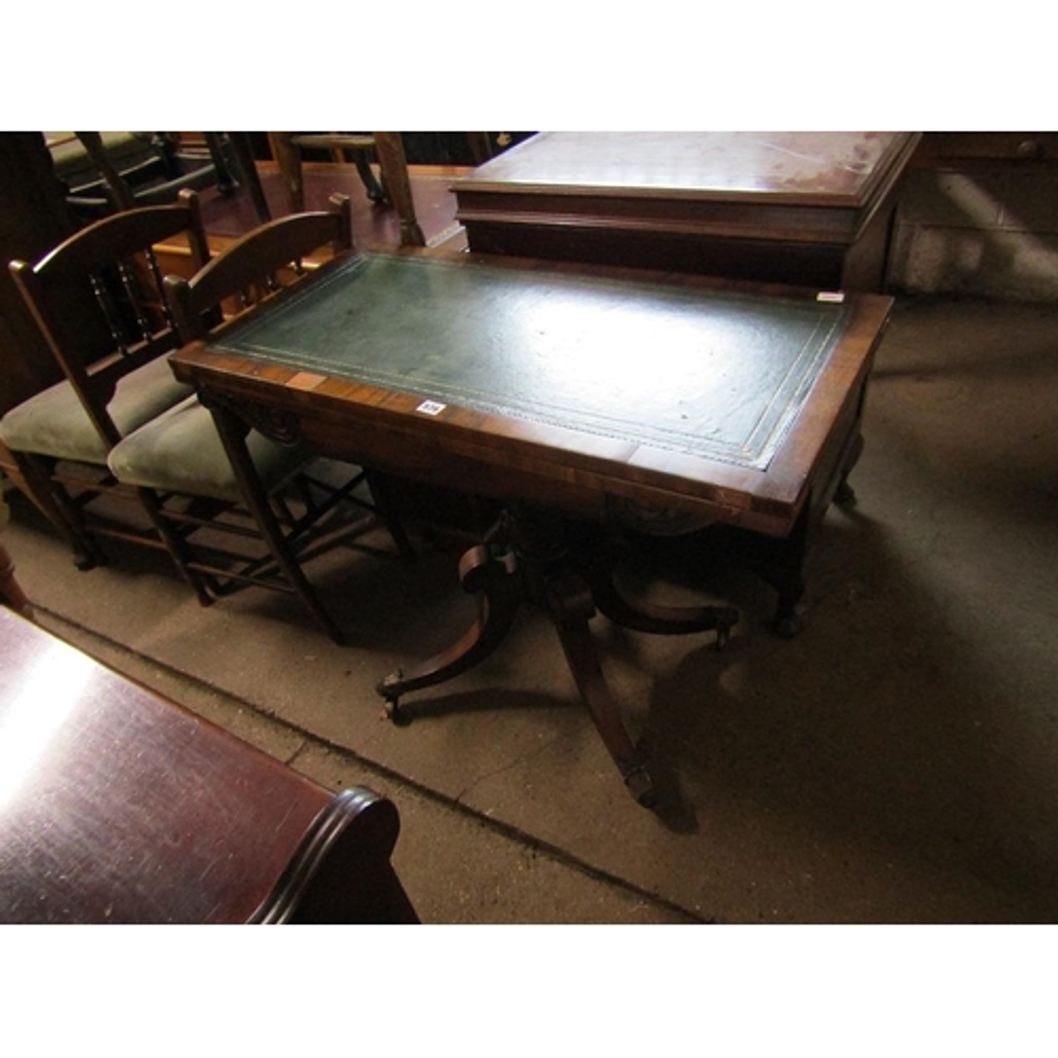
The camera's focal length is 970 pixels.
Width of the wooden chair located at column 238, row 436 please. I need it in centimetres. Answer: 43.8 cm
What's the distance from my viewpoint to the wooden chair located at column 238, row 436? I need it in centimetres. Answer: 155.6 cm
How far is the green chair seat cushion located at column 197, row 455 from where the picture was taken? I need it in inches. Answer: 65.9 in
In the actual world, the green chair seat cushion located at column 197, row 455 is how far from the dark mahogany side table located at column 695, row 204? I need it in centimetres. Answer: 92.8 cm
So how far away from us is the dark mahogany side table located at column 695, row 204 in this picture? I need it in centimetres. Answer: 148.4 cm
